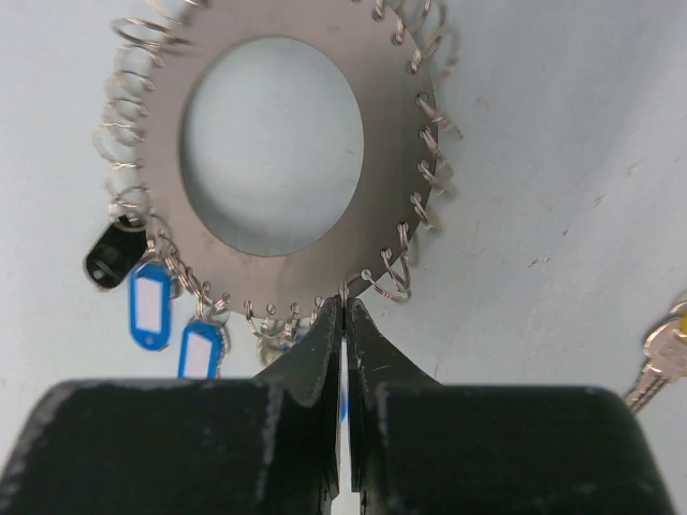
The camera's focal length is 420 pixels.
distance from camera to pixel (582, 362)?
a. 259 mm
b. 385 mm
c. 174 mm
c
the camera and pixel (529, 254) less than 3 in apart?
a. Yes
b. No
b
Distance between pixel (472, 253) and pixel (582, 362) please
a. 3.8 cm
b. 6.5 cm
b
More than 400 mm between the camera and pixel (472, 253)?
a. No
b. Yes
a
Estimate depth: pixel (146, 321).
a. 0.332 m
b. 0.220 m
b
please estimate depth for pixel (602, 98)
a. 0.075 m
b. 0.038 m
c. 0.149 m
c
